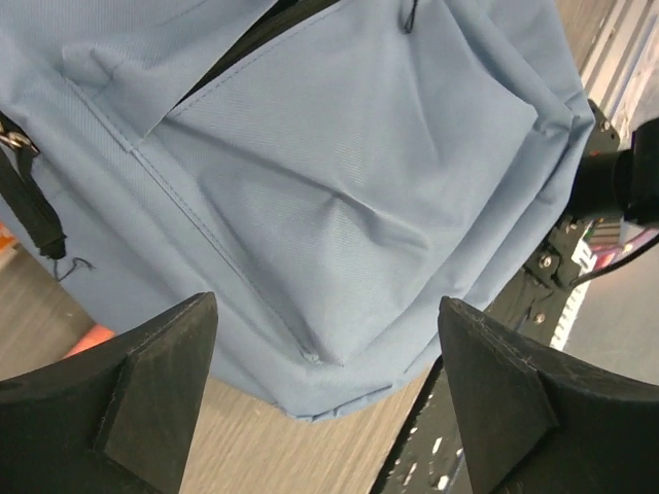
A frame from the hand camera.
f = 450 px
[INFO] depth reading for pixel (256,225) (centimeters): 20.5
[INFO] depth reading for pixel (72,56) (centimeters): 16.9
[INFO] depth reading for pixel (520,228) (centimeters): 29.5
